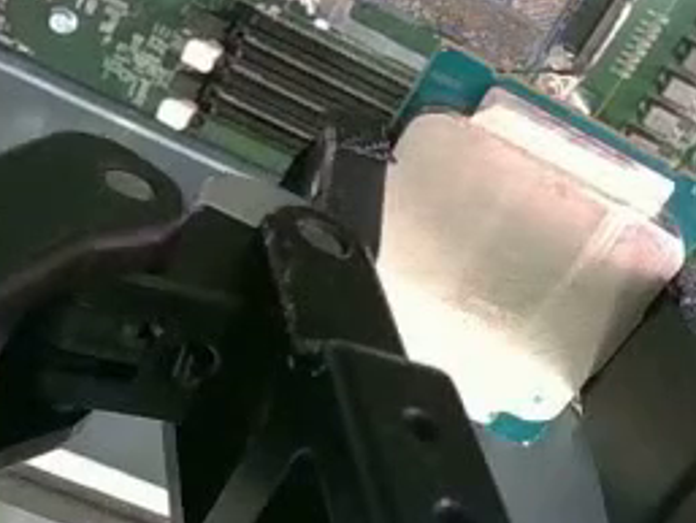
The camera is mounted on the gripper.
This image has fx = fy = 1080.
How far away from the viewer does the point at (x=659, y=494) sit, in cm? approx. 12.8 centimeters
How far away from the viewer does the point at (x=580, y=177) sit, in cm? approx. 13.7 centimeters
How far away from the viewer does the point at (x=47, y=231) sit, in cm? approx. 9.2 centimeters
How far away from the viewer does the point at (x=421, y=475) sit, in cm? approx. 7.9 centimeters
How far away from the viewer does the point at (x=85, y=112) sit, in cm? approx. 32.7 centimeters
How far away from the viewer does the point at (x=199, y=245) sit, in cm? approx. 11.1 centimeters
